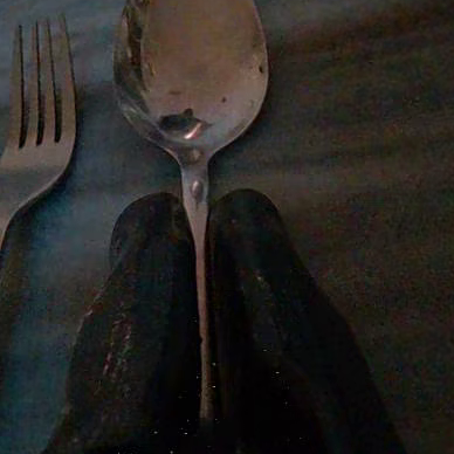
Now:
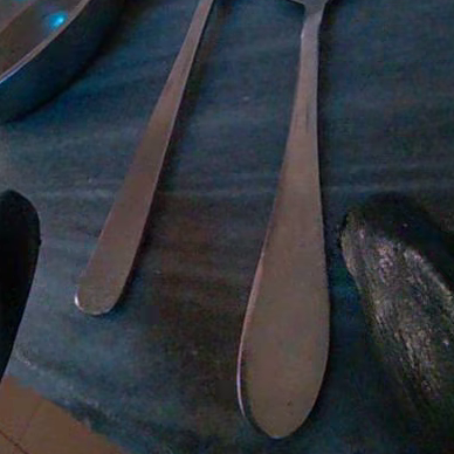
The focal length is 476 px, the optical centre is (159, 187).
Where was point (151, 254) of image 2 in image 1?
out of view
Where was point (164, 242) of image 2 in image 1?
out of view
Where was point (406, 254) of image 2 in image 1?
on the gripper
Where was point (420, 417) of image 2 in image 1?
on the gripper
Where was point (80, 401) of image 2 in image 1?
out of view
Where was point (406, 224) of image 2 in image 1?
on the gripper
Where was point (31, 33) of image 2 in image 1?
out of view
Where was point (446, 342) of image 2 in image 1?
on the gripper
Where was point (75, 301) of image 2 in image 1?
out of view
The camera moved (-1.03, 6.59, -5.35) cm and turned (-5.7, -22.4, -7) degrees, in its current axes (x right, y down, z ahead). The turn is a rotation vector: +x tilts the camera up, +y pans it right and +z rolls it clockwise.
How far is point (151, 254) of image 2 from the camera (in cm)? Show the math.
Match in image 1: out of view, so can't triangulate
Estimated depth ≈ 13.2 cm
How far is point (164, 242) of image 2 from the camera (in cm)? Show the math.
Match in image 1: out of view, so can't triangulate
Estimated depth ≈ 13.2 cm
